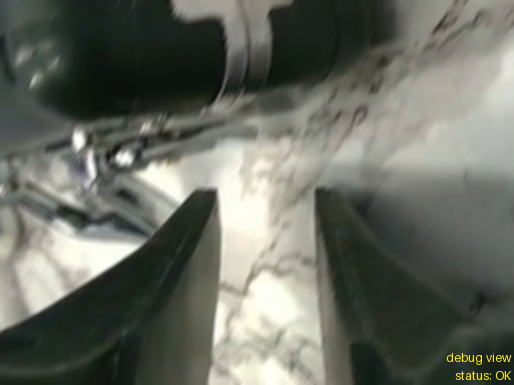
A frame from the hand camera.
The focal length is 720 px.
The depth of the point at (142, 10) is 10 centimeters.
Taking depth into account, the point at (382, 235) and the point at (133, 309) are 7 centimeters apart.
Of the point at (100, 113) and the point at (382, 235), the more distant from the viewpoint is the point at (382, 235).
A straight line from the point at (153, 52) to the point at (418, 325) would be 5 centimeters long.
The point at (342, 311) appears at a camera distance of 9 centimeters.
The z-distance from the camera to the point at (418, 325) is 8 centimeters.
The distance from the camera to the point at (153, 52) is 10 centimeters.
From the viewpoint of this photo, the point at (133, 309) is 9 centimeters away.
